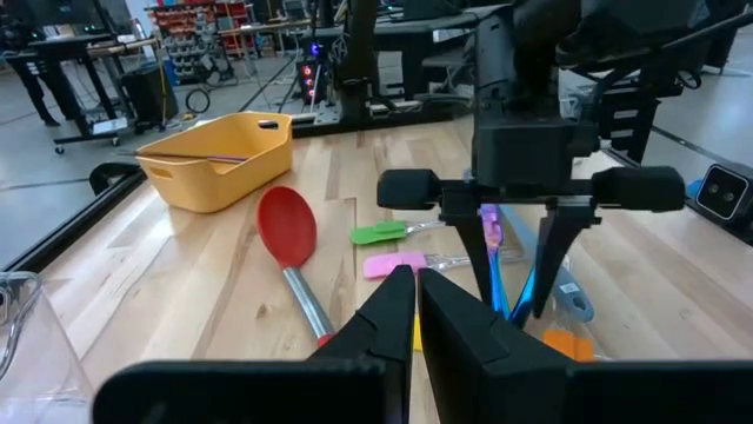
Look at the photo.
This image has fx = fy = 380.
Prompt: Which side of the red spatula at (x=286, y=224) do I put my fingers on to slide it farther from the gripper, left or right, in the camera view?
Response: right

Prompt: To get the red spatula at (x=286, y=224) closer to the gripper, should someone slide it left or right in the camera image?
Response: right

